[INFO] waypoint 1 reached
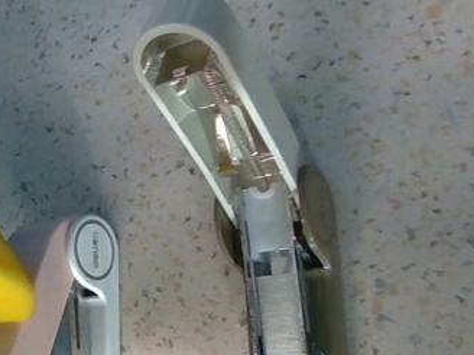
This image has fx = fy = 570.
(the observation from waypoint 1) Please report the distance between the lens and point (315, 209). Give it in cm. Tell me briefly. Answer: The depth is 15.4 centimetres.
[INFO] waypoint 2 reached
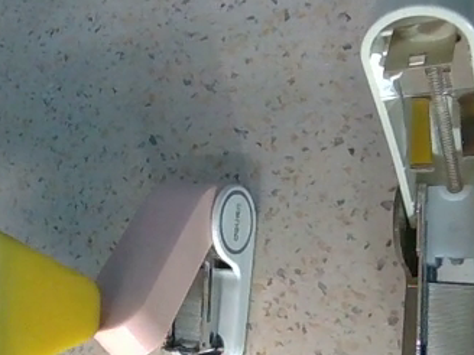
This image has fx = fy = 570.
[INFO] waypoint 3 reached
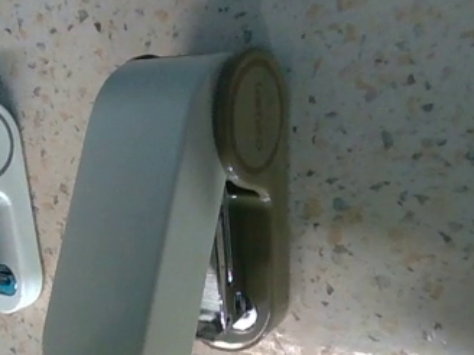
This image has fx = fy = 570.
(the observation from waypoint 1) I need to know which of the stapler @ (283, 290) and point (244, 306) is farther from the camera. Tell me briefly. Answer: Point (244, 306) is farther.
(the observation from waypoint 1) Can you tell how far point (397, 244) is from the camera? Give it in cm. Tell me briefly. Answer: Roughly 16.1 centimetres from the viewpoint.
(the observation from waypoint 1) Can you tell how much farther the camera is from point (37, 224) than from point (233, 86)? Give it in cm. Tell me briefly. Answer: Just about 6.0 centimetres.
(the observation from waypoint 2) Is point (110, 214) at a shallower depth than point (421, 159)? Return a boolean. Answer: false
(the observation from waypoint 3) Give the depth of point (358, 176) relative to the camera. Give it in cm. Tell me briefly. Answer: It's roughly 11.5 centimetres from the lens.
